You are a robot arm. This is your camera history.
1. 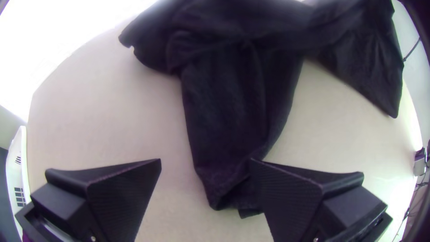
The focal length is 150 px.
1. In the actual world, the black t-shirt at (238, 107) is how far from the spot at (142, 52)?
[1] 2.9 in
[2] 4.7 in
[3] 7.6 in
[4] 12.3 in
[2] 4.7 in
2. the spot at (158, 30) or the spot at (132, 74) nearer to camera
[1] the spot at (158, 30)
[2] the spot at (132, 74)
[1] the spot at (158, 30)
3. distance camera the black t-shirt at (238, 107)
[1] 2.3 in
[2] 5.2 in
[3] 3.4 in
[2] 5.2 in
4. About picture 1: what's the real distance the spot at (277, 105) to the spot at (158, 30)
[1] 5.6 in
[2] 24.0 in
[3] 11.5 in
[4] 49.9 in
[1] 5.6 in
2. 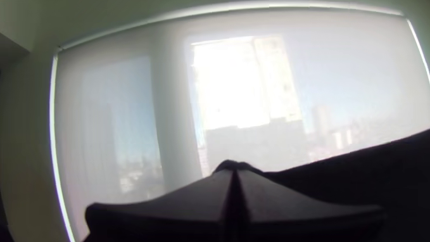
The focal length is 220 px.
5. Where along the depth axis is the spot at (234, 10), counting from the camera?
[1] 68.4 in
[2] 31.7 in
[2] 31.7 in
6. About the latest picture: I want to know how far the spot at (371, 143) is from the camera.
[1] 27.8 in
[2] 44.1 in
[1] 27.8 in
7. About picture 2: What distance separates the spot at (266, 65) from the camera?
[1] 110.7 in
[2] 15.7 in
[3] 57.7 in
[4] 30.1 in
[4] 30.1 in
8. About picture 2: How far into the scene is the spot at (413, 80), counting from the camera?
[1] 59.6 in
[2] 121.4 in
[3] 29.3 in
[3] 29.3 in
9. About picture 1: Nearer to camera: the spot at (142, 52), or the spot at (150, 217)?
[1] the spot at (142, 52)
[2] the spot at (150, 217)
[2] the spot at (150, 217)
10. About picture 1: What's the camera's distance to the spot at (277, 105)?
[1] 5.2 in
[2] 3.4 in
[1] 5.2 in
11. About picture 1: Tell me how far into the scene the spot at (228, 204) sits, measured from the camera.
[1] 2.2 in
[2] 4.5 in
[2] 4.5 in
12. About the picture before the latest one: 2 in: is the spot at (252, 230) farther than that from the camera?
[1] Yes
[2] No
[1] Yes
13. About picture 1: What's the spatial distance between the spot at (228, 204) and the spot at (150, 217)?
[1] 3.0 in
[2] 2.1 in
[1] 3.0 in
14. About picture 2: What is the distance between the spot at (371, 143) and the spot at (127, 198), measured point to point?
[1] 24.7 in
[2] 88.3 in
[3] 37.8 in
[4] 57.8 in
[3] 37.8 in
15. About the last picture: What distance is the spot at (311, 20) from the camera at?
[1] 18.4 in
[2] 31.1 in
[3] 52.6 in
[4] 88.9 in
[2] 31.1 in
